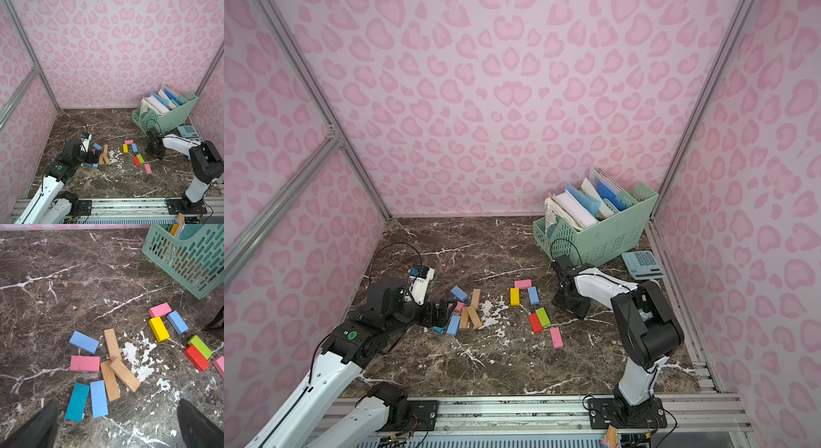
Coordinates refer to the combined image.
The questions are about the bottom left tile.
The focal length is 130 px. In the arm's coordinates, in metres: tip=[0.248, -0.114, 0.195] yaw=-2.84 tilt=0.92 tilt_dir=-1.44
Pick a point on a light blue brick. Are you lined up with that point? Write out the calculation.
Light blue brick: at (98, 398)
Spot straight below the gripper: (100, 400)
Error right in the picture: about -0.002 m
Error up in the picture: about 0.004 m
Picture right, in the arm's axes = (cos(yaw), sin(yaw)) = (cos(-2.84), sin(-2.84)) = (-0.955, -0.297)
Picture up, in the arm's axes = (-sin(yaw), cos(yaw)) = (0.297, -0.955)
Move = error right * picture right + error up * picture up = -0.002 * (-0.955, -0.297) + 0.004 * (0.297, -0.955) = (0.003, -0.003) m
Target = tip + move = (0.248, -0.114) + (0.003, -0.003) = (0.251, -0.117) m
Length of the move = sqrt(0.003^2 + (-0.003)^2) = 0.004 m
Lined up (within 0.02 m)? 0.004 < 0.02, so yes
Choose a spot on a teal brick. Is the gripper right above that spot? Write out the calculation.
Teal brick: at (77, 401)
Spot straight below the gripper: (100, 400)
Error right in the picture: about -0.042 m
Error up in the picture: about -0.001 m
Picture right, in the arm's axes = (cos(yaw), sin(yaw)) = (cos(-2.84), sin(-2.84)) = (-0.955, -0.297)
Picture up, in the arm's axes = (-sin(yaw), cos(yaw)) = (0.297, -0.955)
Move = error right * picture right + error up * picture up = -0.042 * (-0.955, -0.297) + (-0.001) * (0.297, -0.955) = (0.040, 0.013) m
Target = tip + move = (0.248, -0.114) + (0.040, 0.013) = (0.288, -0.101) m
Length of the move = sqrt(0.040^2 + 0.013^2) = 0.042 m
Lined up (within 0.02 m)? 0.042 >= 0.02, so no
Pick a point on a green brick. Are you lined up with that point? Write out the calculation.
Green brick: at (199, 347)
Spot straight below the gripper: (100, 400)
Error right in the picture: about 0.254 m
Error up in the picture: about 0.118 m
Picture right, in the arm's axes = (cos(yaw), sin(yaw)) = (cos(-2.84), sin(-2.84)) = (-0.955, -0.297)
Picture up, in the arm's axes = (-sin(yaw), cos(yaw)) = (0.297, -0.955)
Move = error right * picture right + error up * picture up = 0.254 * (-0.955, -0.297) + 0.118 * (0.297, -0.955) = (-0.208, -0.188) m
Target = tip + move = (0.248, -0.114) + (-0.208, -0.188) = (0.040, -0.302) m
Length of the move = sqrt((-0.208)^2 + (-0.188)^2) = 0.280 m
Lined up (within 0.02 m)? 0.280 >= 0.02, so no
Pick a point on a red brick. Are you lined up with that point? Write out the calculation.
Red brick: at (195, 358)
Spot straight below the gripper: (100, 400)
Error right in the picture: about 0.235 m
Error up in the picture: about 0.089 m
Picture right, in the arm's axes = (cos(yaw), sin(yaw)) = (cos(-2.84), sin(-2.84)) = (-0.955, -0.297)
Picture up, in the arm's axes = (-sin(yaw), cos(yaw)) = (0.297, -0.955)
Move = error right * picture right + error up * picture up = 0.235 * (-0.955, -0.297) + 0.089 * (0.297, -0.955) = (-0.198, -0.155) m
Target = tip + move = (0.248, -0.114) + (-0.198, -0.155) = (0.050, -0.269) m
Length of the move = sqrt((-0.198)^2 + (-0.155)^2) = 0.251 m
Lined up (within 0.02 m)? 0.251 >= 0.02, so no
